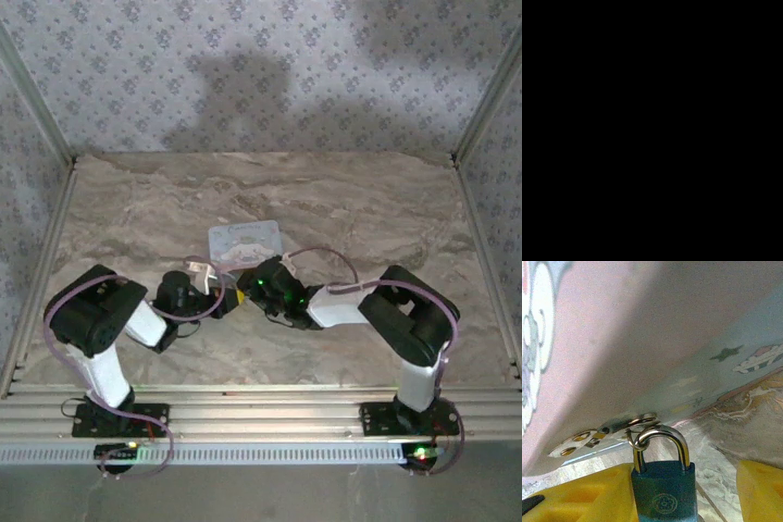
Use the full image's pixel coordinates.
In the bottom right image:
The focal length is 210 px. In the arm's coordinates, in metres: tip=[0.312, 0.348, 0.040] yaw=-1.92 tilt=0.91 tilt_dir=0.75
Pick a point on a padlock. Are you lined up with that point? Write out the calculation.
Padlock: pixel (665, 492)
Spot straight below the gripper: (687, 472)
Gap right in the image ≈ 0.004 m
Gap up in the image ≈ -0.002 m
Image right, in the arm's axes = (cos(yaw), sin(yaw)) = (cos(-1.92), sin(-1.92)) = (-0.342, -0.940)
Image up, in the arm's axes = (-sin(yaw), cos(yaw)) = (0.940, -0.342)
Move = gap right * image right + gap up * image up = 0.004 * (-0.342, -0.940) + (-0.002) * (0.940, -0.342) = (-0.003, -0.003) m
Goal = tip + move = (0.312, 0.348) + (-0.003, -0.003) = (0.309, 0.345) m
Distance to move = sqrt((-0.003)^2 + (-0.003)^2) = 0.004 m
Lined up (within 0.02 m)? 0.004 < 0.02, so yes
